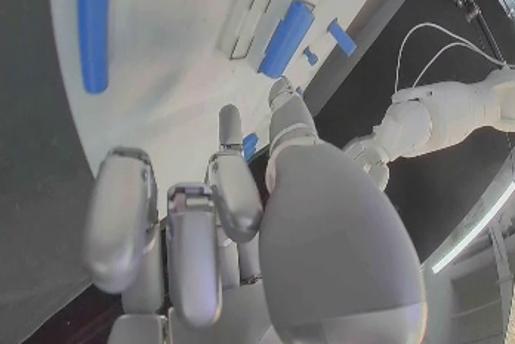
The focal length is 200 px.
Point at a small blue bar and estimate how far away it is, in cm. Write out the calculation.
Position in the image: (289, 34)
Edge pixels: (265, 75), (305, 6)
Size in pixels = sqrt((305 - 265)**2 + (75 - 6)**2) = 80 px
Real size ~ 6.2 cm
Distance = focal length * real size / size in pixels = 200 * 6.2 / 80 = 15.5 cm
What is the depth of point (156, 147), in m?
0.174
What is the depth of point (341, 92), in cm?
77.8
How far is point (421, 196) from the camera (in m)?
0.832
